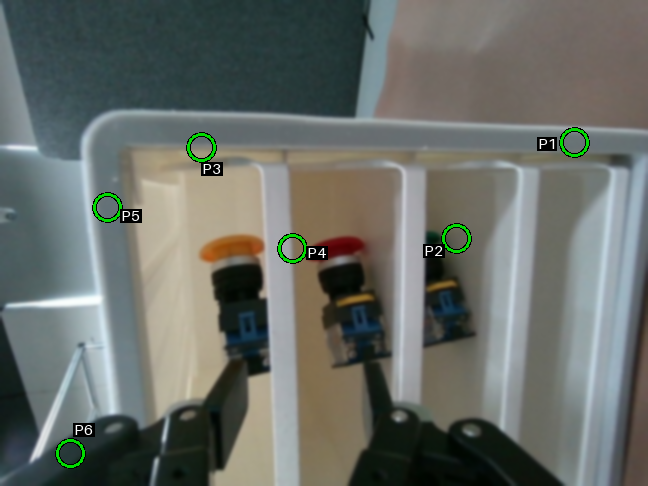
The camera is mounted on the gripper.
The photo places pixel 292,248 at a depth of 17.0 cm.
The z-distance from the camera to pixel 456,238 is 27.0 cm.
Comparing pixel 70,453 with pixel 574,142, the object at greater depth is pixel 574,142.
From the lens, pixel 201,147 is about 15.2 cm away.
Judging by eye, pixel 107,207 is 14.6 cm from the camera.
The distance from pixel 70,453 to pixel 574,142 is 24.4 cm.
